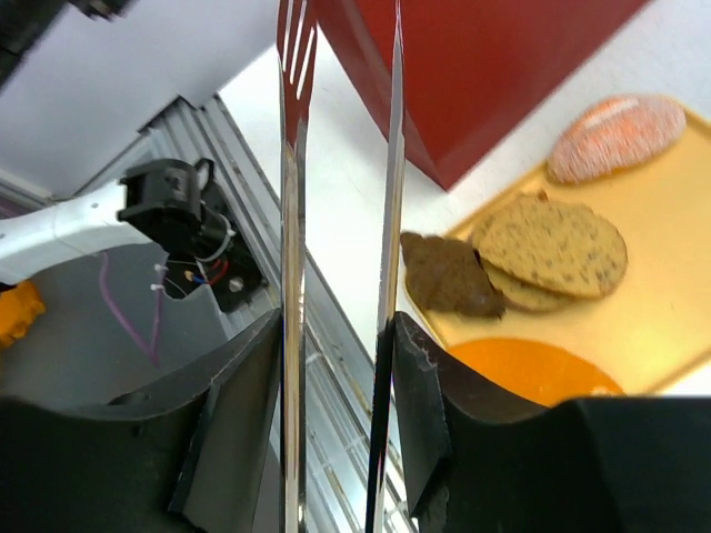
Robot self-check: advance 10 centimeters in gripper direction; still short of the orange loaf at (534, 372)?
No
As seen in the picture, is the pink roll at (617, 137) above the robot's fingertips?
Yes.
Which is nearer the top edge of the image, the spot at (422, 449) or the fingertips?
The fingertips are nearer the top of the image than the spot at (422, 449).
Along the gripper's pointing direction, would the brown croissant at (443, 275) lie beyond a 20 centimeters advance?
No
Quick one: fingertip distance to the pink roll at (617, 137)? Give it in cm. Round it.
34 centimeters away.
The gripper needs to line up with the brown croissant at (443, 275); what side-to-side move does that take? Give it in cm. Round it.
For the brown croissant at (443, 275): 8 centimeters to the right.
